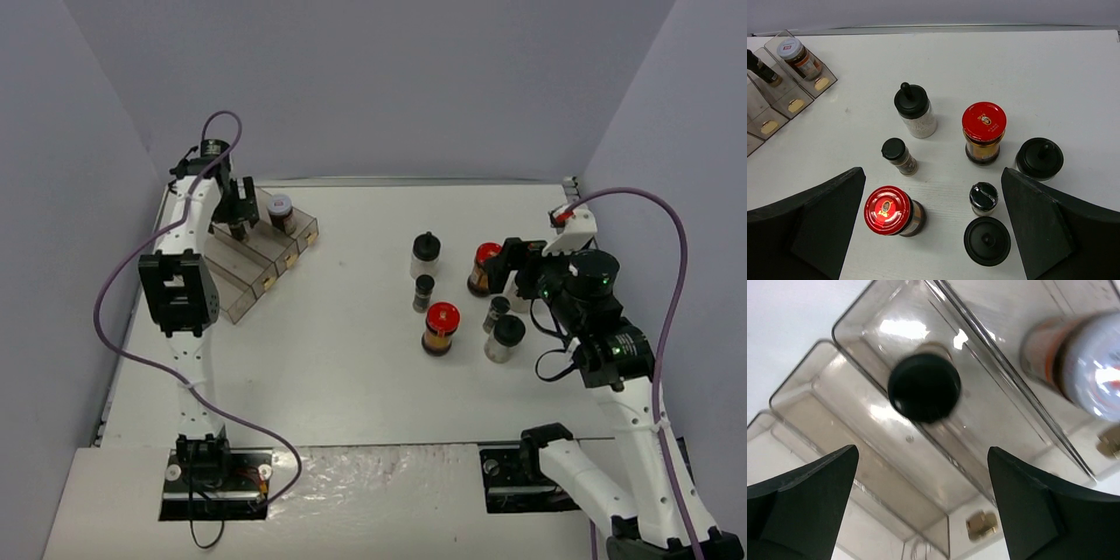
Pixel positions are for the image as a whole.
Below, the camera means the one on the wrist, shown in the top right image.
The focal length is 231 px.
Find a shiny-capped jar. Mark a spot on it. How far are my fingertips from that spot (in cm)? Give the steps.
Where the fingertips would meet: at (931, 171), depth ≈ 14.9 cm
Shiny-capped jar: at (984, 198), depth ≈ 32.3 cm
Forward = object depth − fingertip depth = 32.3 − 14.9 = 17.4 cm
Right of the fingertips ≈ 7.4 cm
Down from the fingertips ≈ 6.2 cm
Distance = √(forward² + right² + down²) = √(17.4² + 7.4² + 6.2²) = 19.9 cm
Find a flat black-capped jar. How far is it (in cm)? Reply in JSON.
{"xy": [987, 240], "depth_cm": 26.8}
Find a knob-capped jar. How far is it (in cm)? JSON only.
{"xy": [913, 108], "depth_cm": 40.5}
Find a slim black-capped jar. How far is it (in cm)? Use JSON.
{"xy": [898, 154], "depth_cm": 37.6}
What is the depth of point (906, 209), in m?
0.309
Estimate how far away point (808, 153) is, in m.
0.532
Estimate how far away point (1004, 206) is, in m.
0.413
